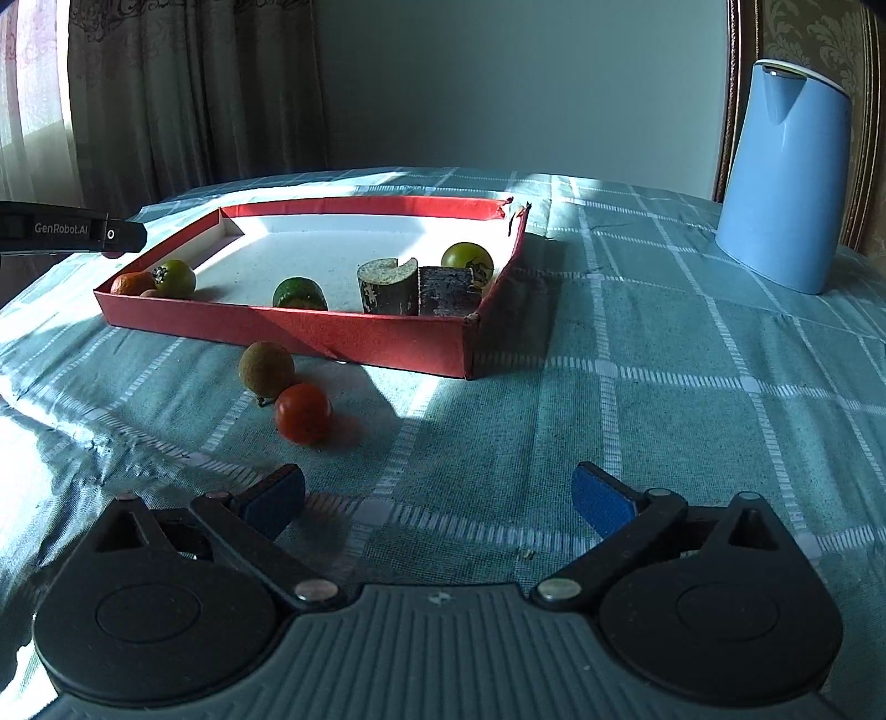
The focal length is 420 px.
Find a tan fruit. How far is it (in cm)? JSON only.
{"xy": [266, 360], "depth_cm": 18.9}
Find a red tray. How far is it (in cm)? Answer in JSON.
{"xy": [354, 338], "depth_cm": 20.2}
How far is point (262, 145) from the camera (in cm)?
107.5
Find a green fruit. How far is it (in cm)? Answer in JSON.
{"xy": [176, 276], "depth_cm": 26.6}
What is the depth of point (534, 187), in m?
0.505
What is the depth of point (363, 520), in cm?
14.1
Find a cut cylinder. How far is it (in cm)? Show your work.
Position in the image: (387, 287)
Opposite edges: (359, 286), (417, 286)
Apparent span = 417 - 359 = 58 px
True span ~ 3.3 cm
Depth = focal length * true span / apparent span = 420 * 3.3 / 58 = 23.9 cm
